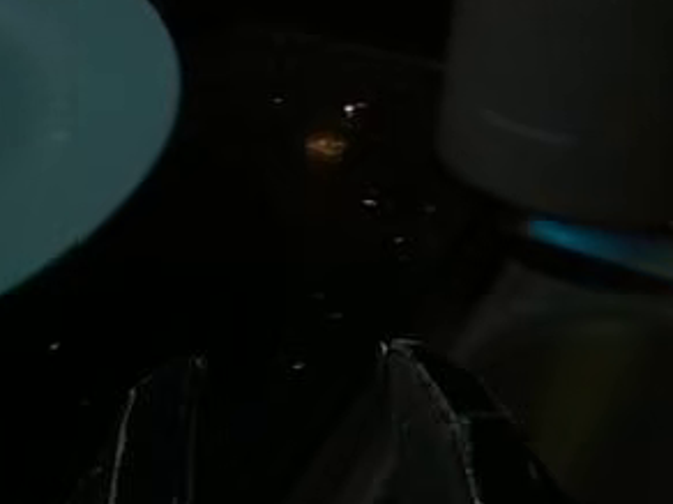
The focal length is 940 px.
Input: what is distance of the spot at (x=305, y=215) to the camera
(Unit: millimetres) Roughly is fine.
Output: about 345 mm
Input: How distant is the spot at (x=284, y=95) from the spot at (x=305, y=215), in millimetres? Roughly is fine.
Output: about 114 mm
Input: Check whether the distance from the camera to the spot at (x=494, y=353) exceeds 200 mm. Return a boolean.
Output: true
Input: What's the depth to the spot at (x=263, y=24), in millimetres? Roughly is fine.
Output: about 523 mm
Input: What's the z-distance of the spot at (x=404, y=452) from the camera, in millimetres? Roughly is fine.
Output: about 107 mm
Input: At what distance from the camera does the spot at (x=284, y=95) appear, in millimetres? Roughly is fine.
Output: about 442 mm
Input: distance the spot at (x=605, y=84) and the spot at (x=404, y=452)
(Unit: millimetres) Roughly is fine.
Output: about 253 mm
